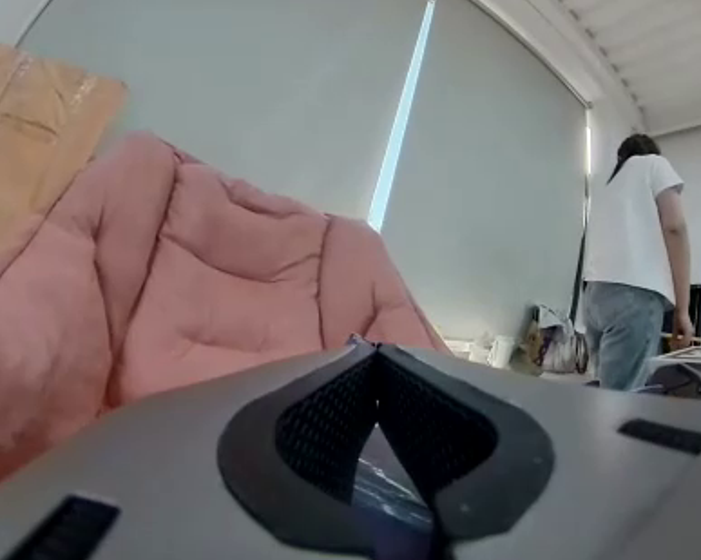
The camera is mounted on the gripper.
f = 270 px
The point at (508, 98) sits 117 cm from the camera.
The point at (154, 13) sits 59 cm from the camera.
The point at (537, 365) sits 126 cm from the camera.
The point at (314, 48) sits 81 cm from the camera.
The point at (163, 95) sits 68 cm from the camera.
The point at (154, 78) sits 66 cm from the camera.
